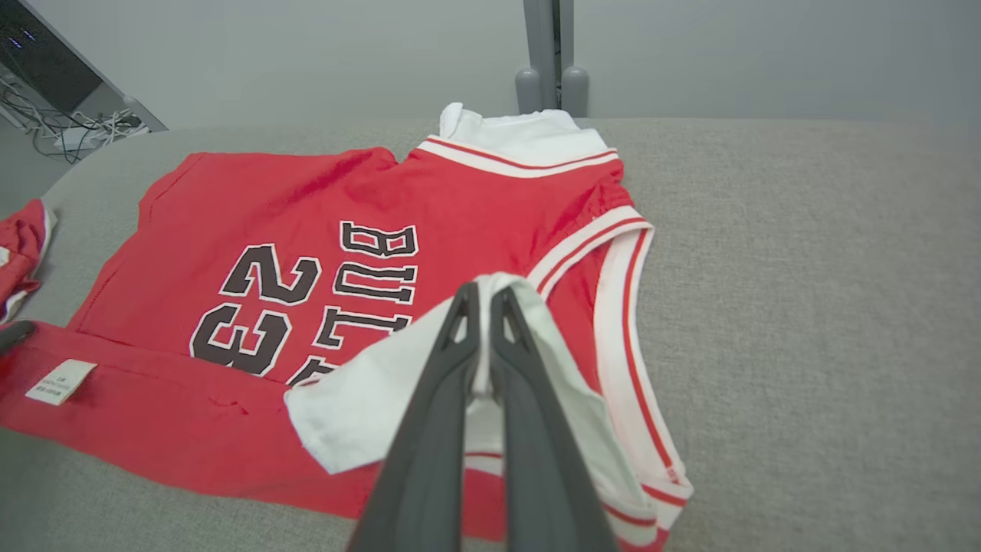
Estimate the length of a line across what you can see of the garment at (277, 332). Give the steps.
Actual span ≈ 40.6 cm
Edges: (109, 461), (563, 113)
Span in the image = √((563 − 109)² + (461 − 113)²) = 572 px
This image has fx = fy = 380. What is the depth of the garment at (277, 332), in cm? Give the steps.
Distance = focal length × actual span ÷ span in the image = 380 × 40.6 ÷ 572 = 27.0 cm
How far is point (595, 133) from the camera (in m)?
0.279
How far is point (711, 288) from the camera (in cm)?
20.3
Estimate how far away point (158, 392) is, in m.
0.229
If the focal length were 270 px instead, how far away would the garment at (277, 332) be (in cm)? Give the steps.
Distance = focal length × actual span ÷ span in the image = 270 × 40.6 ÷ 572 = 19.2 cm
